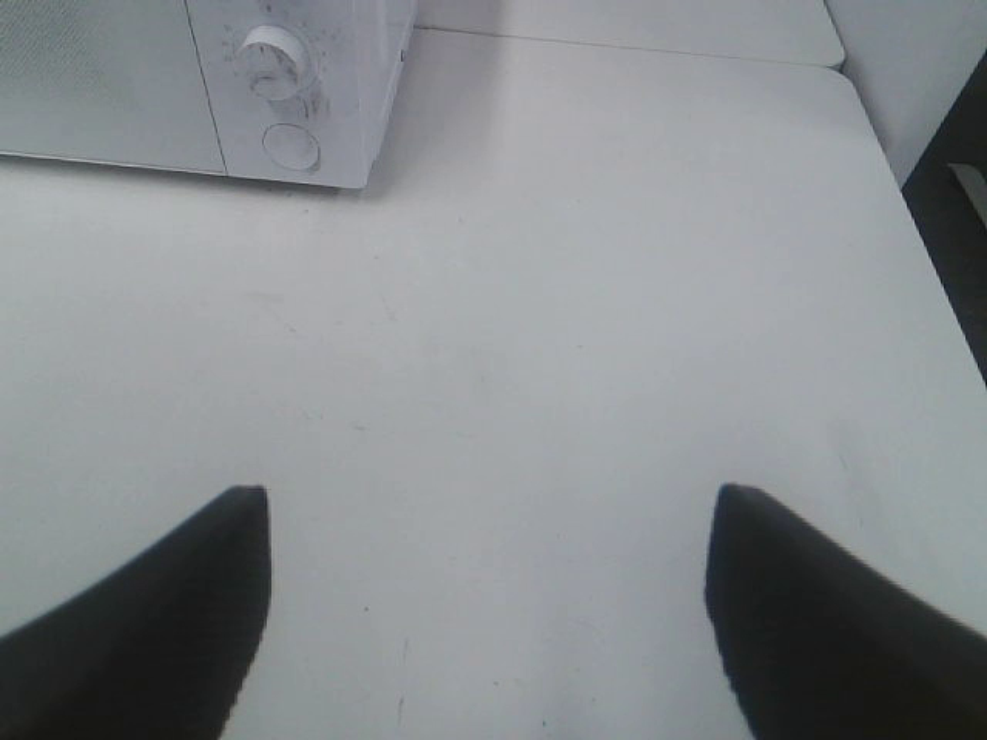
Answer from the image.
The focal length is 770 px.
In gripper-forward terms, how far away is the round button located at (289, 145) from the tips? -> 406 millimetres
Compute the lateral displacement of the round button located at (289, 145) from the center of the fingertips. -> Left 122 millimetres
